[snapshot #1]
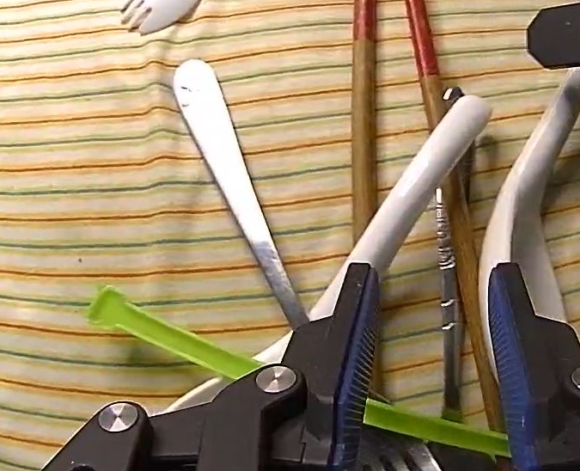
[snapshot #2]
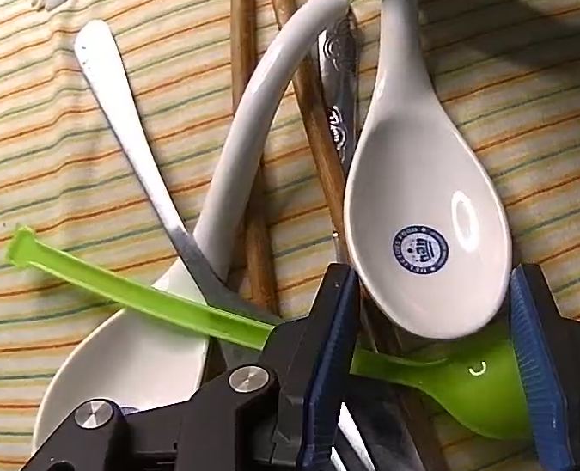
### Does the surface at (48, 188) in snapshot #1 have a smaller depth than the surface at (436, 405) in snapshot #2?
no

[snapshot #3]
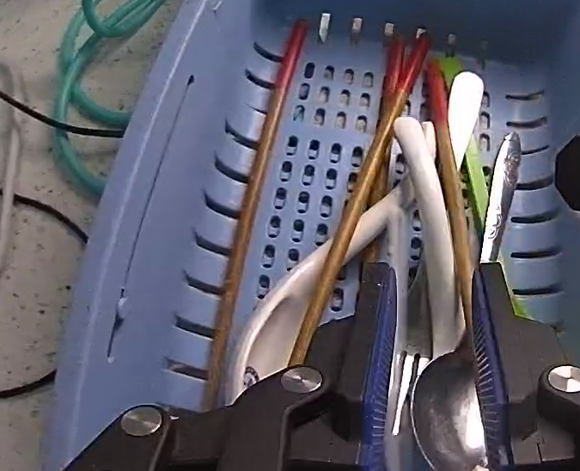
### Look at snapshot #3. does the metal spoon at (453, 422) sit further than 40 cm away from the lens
no

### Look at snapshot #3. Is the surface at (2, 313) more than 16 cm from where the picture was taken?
yes

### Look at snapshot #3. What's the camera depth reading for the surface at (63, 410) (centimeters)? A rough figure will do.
14

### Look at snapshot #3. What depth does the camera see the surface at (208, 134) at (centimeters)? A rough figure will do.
22

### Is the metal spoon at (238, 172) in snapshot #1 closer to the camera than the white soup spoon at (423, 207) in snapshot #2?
no

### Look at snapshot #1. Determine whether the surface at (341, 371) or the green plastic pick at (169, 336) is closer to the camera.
surface at (341, 371)

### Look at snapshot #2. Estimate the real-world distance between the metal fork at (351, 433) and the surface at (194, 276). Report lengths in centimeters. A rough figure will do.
6

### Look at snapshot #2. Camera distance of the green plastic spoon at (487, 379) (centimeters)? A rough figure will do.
11

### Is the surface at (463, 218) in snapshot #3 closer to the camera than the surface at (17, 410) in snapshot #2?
no

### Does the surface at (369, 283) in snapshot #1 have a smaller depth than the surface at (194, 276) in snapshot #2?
yes

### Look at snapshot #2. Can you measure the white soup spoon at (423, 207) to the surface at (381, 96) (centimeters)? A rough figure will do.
3

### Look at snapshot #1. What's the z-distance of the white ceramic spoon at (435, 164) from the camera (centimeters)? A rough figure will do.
14

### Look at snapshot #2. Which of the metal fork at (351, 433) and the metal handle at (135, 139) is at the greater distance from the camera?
metal handle

